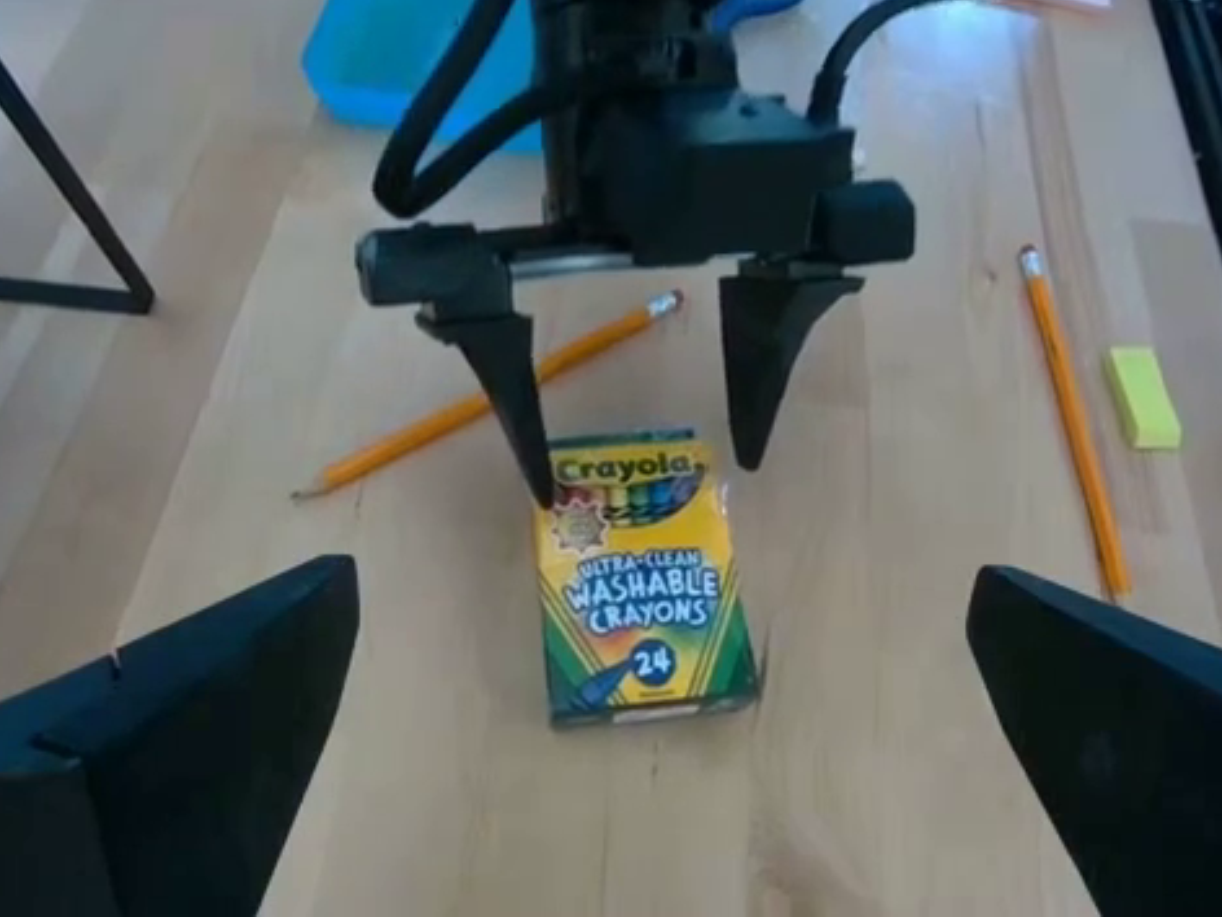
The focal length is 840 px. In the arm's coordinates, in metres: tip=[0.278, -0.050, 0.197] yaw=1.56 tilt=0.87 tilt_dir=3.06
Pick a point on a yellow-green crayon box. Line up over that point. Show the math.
Yellow-green crayon box: pixel (648, 648)
Going straight down, the gripper lands at: (572, 811)
Error right in the image ≈ 0.022 m
Error up in the image ≈ 0.048 m
Image right, in the arm's axes = (cos(yaw), sin(yaw)) = (cos(1.56), sin(1.56)) = (0.011, 1.000)
Image up, in the arm's axes = (-sin(yaw), cos(yaw)) = (-1.000, 0.011)
Move = error right * image right + error up * image up = 0.022 * (0.011, 1.000) + 0.048 * (-1.000, 0.011) = (-0.048, 0.023) m
Goal = tip + move = (0.278, -0.050) + (-0.048, 0.023) = (0.230, -0.027) m
Distance to move = sqrt((-0.048)^2 + 0.023^2) = 0.053 m
Already lined up (within 0.02 m)? 0.053 >= 0.02, so no
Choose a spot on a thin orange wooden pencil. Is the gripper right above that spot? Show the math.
Thin orange wooden pencil: pixel (601, 338)
Going straight down, the gripper lands at: (572, 811)
Error right in the image ≈ 0.009 m
Error up in the image ≈ 0.194 m
Image right, in the arm's axes = (cos(yaw), sin(yaw)) = (cos(1.56), sin(1.56)) = (0.011, 1.000)
Image up, in the arm's axes = (-sin(yaw), cos(yaw)) = (-1.000, 0.011)
Move = error right * image right + error up * image up = 0.009 * (0.011, 1.000) + 0.194 * (-1.000, 0.011) = (-0.194, 0.011) m
Goal = tip + move = (0.278, -0.050) + (-0.194, 0.011) = (0.084, -0.039) m
Distance to move = sqrt((-0.194)^2 + 0.011^2) = 0.194 m
Lined up (within 0.02 m)? 0.194 >= 0.02, so no
